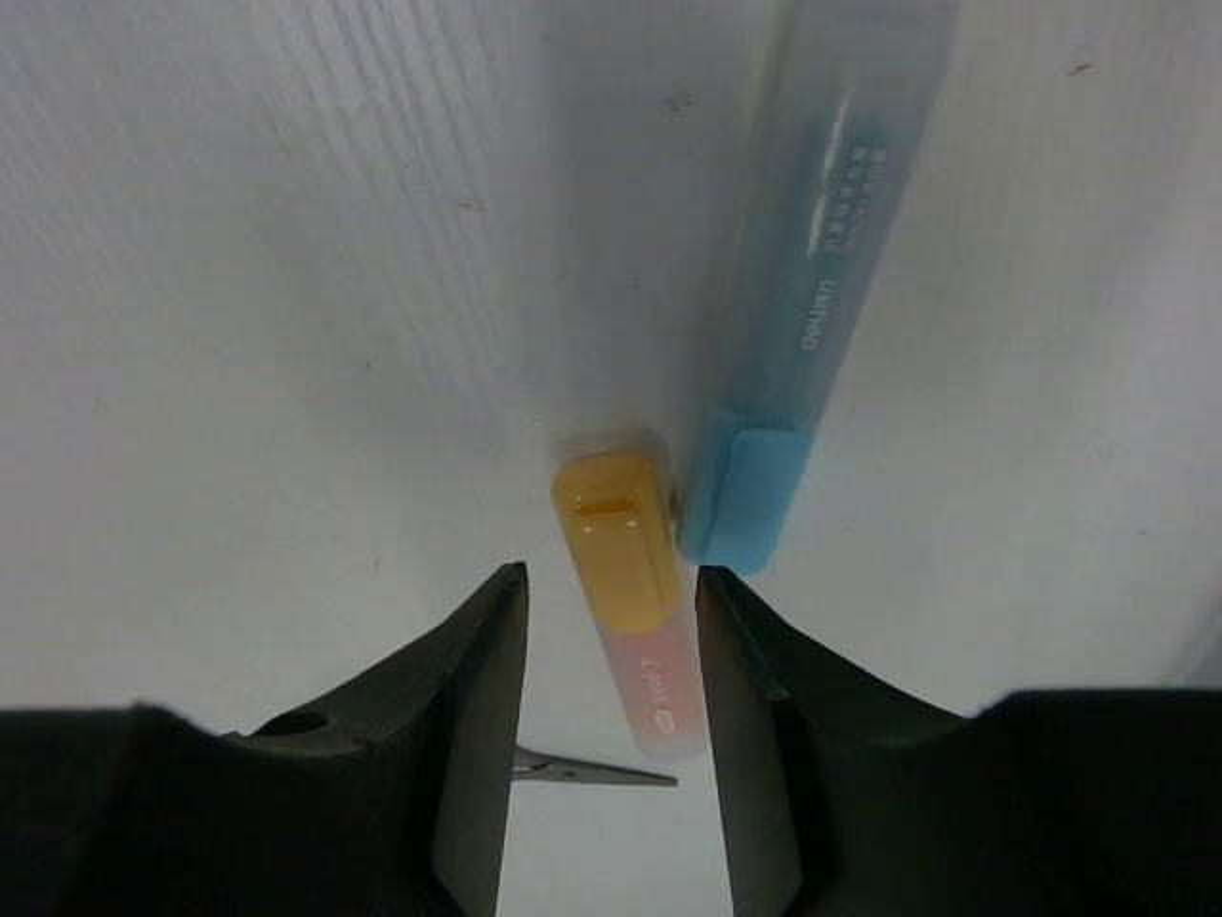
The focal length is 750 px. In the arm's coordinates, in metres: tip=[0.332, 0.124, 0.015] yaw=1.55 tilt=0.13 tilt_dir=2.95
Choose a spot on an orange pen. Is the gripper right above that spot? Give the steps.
Orange pen: pixel (621, 545)
Going straight down, the gripper lands at: (608, 521)
Offset right in the image ≈ 0.003 m
Offset up in the image ≈ -0.007 m
Image right, in the arm's axes = (cos(yaw), sin(yaw)) = (cos(1.55), sin(1.55)) = (0.021, 1.000)
Image up, in the arm's axes = (-sin(yaw), cos(yaw)) = (-1.000, 0.021)
Move = offset right · image right + offset up · image up = 0.003 · (0.021, 1.000) + (-0.007) · (-1.000, 0.021) = (0.007, 0.003) m
New position = tip + move = (0.332, 0.124) + (0.007, 0.003) = (0.339, 0.127) m
Distance to move = √(0.007² + 0.003²) = 0.008 m
Lined up (within 0.02 m)? 0.008 < 0.02, so yes
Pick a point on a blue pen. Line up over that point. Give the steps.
Blue pen: pixel (812, 268)
Going straight down, the gripper lands at: (608, 521)
Offset right in the image ≈ 0.038 m
Offset up in the image ≈ 0.054 m
Image right, in the arm's axes = (cos(yaw), sin(yaw)) = (cos(1.55), sin(1.55)) = (0.021, 1.000)
Image up, in the arm's axes = (-sin(yaw), cos(yaw)) = (-1.000, 0.021)
Move = offset right · image right + offset up · image up = 0.038 · (0.021, 1.000) + 0.054 · (-1.000, 0.021) = (-0.053, 0.039) m
New position = tip + move = (0.332, 0.124) + (-0.053, 0.039) = (0.279, 0.163) m
Distance to move = √((-0.053)² + 0.039²) = 0.066 m
Lined up already (within 0.02 m)? 0.066 ≥ 0.02, so no
